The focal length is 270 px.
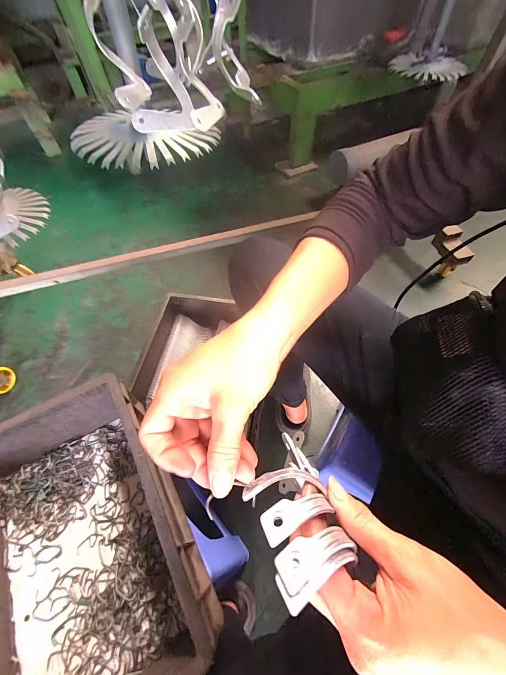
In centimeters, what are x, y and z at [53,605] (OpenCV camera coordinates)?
(-25.0, 33.6, 34.1)

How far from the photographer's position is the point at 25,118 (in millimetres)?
1399

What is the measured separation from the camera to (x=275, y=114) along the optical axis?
137.5 cm

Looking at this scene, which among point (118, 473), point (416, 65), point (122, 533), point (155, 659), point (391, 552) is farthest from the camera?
point (416, 65)

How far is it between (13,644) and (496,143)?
0.679 meters

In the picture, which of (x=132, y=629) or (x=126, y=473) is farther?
(x=126, y=473)

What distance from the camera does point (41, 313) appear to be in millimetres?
924

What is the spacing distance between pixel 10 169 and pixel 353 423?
6.404 ft

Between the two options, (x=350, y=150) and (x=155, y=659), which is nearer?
(x=155, y=659)

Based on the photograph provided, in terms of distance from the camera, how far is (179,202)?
1.266 metres

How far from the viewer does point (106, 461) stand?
431 millimetres

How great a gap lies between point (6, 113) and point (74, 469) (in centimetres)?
181.3

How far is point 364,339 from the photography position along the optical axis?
380 mm

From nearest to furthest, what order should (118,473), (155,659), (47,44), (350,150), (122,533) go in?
(155,659) → (122,533) → (118,473) → (350,150) → (47,44)

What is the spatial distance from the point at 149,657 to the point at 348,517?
0.347 metres

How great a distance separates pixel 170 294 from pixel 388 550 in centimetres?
61.3

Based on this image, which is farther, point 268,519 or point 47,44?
point 47,44

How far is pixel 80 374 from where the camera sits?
0.817m

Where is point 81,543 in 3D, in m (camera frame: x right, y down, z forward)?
(-0.238, 0.286, 0.378)

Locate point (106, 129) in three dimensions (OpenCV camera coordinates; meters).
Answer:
(-0.202, -0.287, 0.386)

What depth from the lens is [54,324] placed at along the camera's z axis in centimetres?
91.2

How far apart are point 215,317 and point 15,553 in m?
0.538

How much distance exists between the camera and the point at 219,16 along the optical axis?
11.16 inches
